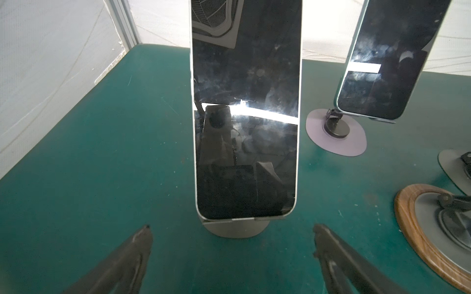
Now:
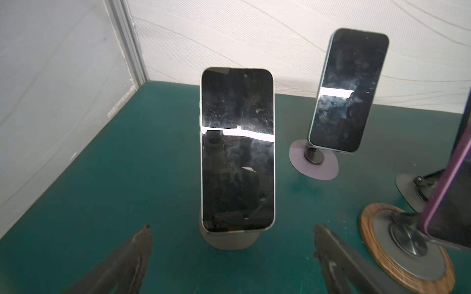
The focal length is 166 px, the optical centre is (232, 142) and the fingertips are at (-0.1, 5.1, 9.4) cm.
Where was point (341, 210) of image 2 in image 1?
[372, 192]
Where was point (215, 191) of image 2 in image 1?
[216, 175]
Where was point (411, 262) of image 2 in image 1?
[467, 258]
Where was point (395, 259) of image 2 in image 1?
[445, 253]
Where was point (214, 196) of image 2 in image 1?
[215, 181]
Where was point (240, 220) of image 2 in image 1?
[247, 206]
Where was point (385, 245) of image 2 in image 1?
[432, 236]
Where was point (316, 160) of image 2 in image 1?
[340, 133]
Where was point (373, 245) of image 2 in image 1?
[416, 235]
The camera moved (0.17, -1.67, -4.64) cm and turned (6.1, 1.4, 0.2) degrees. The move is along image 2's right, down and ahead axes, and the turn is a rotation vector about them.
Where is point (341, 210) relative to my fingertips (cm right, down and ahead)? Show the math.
In image 1: (372, 192)
Lens distortion: small
With the camera's turn undone = (372, 192) rotated by (-6.1, -1.4, -0.2) degrees = (371, 210)
Disparity in x = 371 - 341 = 30 px
Pixels from centre = 371 - 232 = 139 px
Depth = (focal length * move right - pixels from centre * move ahead) / disparity = (166 * 0.17 - 139 * (-4.64)) / 30 = (28.22 - (-644.96)) / 30 = 673.18 / 30 = 22.4 cm
Right of the camera: about 14.8 cm
Down from the camera: about 8.6 cm
Offset = (right, down, depth) - fingertips = (14.8, 8.6, 22.4) - (-0.1, 5.1, 9.4) = (14.9, 3.5, 13.0) cm
Between the fingers? no
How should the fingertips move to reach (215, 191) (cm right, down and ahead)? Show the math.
In image 1: (216, 175)
Lens distortion: small
With the camera's turn undone = (216, 175) rotated by (-6.1, -1.4, -0.2) degrees = (212, 194)
Disparity in x = 212 - 215 = -3 px, too small to triangulate
Depth by eye: about 15.6 cm
Right of the camera: about -1.6 cm
Down from the camera: about 4.3 cm
Offset = (right, down, depth) - fingertips = (-1.6, 4.3, 15.6) - (-0.1, 5.1, 9.4) = (-1.5, -0.8, 6.2) cm
Between the fingers? no
